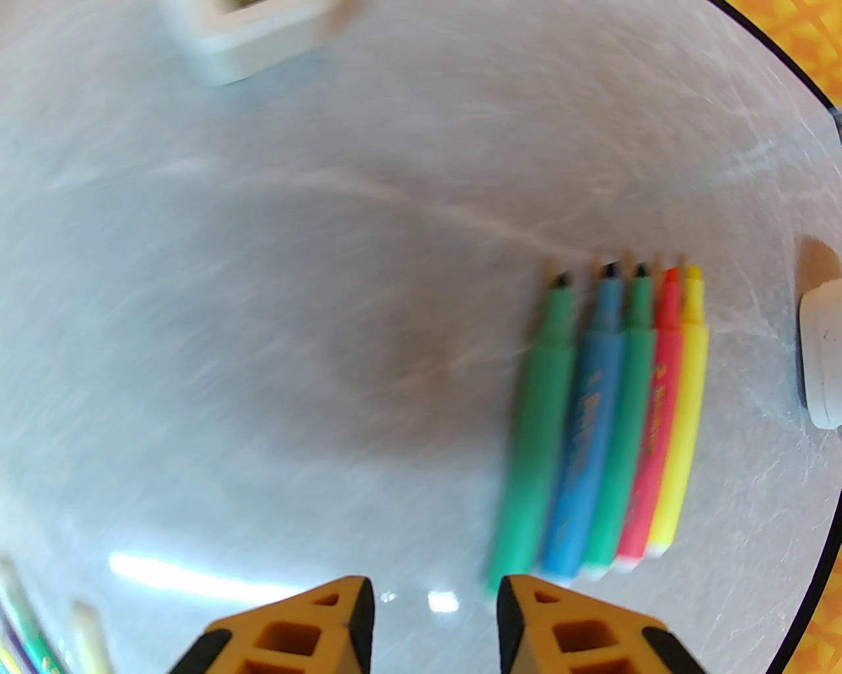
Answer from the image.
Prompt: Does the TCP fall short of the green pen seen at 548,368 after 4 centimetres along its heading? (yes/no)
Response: Yes

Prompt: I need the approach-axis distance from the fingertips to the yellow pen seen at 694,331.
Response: Roughly 8.1 centimetres

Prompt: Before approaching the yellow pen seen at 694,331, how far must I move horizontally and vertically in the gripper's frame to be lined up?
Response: Right: 10.3 centimetres / up: 2.7 centimetres

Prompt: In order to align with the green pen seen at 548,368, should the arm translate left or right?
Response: Right

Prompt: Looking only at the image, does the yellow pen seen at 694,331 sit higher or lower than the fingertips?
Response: Higher

